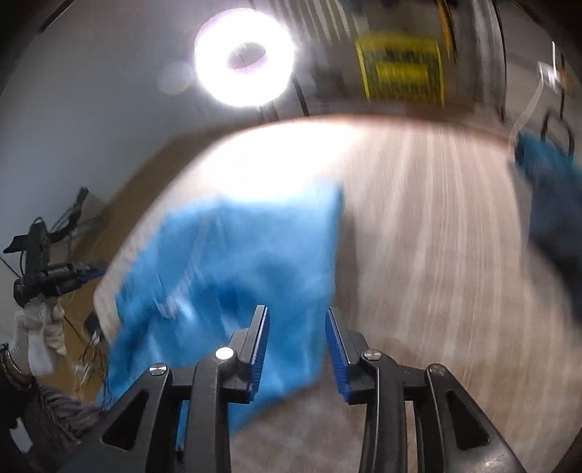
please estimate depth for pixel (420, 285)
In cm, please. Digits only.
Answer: 17.4
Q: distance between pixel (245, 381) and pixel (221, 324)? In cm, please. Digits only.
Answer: 12.6
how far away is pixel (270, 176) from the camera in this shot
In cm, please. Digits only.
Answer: 39.2
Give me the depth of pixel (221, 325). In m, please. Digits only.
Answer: 0.182
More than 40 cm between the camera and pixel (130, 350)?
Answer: no
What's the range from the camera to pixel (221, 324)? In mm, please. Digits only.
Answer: 182
